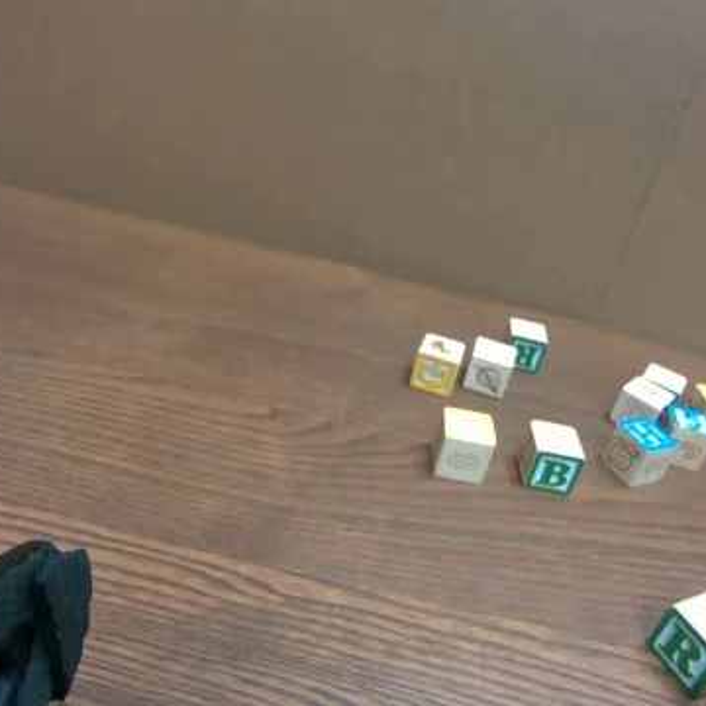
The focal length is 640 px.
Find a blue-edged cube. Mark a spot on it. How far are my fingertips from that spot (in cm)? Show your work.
Where the fingertips would meet: at (375, 581), depth: about 9.5 cm
Blue-edged cube: at (638, 452), depth: about 40.7 cm
Forward = object depth - fingertip depth = 40.7 - 9.5 = 31.2 cm
Right of the fingertips: about 16.5 cm
Down from the fingertips: about 2.8 cm
Straight-line distance = sqrt(forward^2 + right^2 + down^2) = sqrt(31.2^2 + 16.5^2 + 2.8^2) = 35.4 cm
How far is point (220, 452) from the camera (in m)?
0.363
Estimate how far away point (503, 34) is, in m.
0.534
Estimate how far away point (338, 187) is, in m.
0.623
